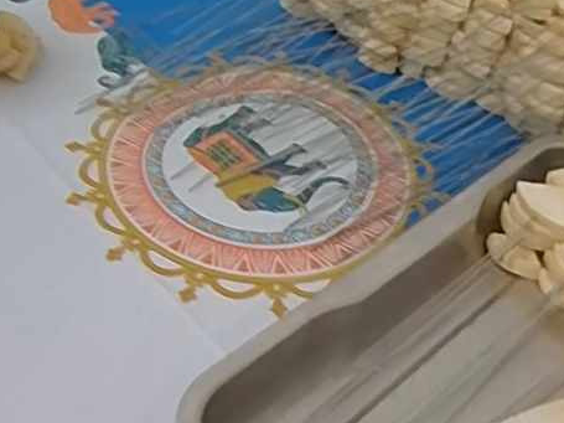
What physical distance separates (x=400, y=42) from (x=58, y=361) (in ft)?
1.34

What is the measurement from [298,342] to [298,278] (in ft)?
0.31

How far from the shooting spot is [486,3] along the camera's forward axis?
0.64 m

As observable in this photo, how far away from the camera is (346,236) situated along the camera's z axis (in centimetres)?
54.5

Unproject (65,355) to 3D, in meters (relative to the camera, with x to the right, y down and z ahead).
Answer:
(-0.131, 0.087, 0.448)

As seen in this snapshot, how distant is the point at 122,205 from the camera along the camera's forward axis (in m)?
0.54

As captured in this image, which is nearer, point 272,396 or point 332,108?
point 272,396

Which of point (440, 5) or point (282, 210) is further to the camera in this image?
point (440, 5)

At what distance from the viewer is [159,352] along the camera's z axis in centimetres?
45.6

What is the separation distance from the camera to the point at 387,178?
23.17 inches

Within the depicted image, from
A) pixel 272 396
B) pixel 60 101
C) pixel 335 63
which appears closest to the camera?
pixel 272 396

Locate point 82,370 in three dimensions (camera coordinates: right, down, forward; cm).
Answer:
(-11.9, 9.5, 44.3)

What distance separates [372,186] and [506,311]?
140 mm

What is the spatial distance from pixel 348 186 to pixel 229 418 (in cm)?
23.5

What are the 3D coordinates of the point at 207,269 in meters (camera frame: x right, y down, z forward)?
(-0.051, 0.040, 0.512)

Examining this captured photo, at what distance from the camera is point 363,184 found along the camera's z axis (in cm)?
58.2

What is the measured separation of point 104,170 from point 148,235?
0.242 ft

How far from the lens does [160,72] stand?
662 mm

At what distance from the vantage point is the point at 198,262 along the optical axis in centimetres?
51.7

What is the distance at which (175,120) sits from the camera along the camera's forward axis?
62.0cm

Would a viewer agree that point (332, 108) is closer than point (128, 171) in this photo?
No

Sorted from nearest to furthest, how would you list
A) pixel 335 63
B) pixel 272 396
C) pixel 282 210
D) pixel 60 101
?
pixel 272 396
pixel 282 210
pixel 60 101
pixel 335 63

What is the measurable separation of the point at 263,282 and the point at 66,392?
14.8cm
